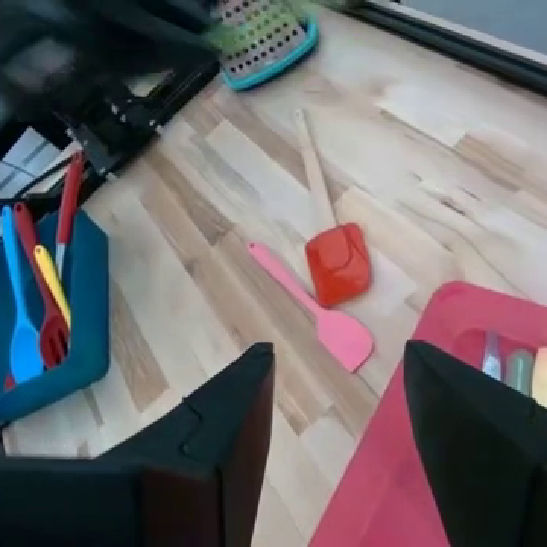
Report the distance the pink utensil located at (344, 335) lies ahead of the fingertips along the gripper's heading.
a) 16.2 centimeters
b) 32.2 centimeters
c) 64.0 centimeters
b) 32.2 centimeters
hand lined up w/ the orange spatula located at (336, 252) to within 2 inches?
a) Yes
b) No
b) No
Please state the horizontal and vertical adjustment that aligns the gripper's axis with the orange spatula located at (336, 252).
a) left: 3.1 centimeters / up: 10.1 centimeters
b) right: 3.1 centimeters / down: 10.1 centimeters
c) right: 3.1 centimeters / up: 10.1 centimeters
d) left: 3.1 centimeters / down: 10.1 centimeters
b) right: 3.1 centimeters / down: 10.1 centimeters
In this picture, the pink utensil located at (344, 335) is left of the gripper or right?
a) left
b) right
b) right
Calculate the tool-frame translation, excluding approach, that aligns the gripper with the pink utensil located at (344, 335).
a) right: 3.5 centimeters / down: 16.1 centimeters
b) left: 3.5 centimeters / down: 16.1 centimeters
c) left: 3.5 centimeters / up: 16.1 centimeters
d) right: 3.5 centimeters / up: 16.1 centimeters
a) right: 3.5 centimeters / down: 16.1 centimeters
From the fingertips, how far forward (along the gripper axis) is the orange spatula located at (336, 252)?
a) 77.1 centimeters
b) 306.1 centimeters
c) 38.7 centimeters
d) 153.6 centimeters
c) 38.7 centimeters
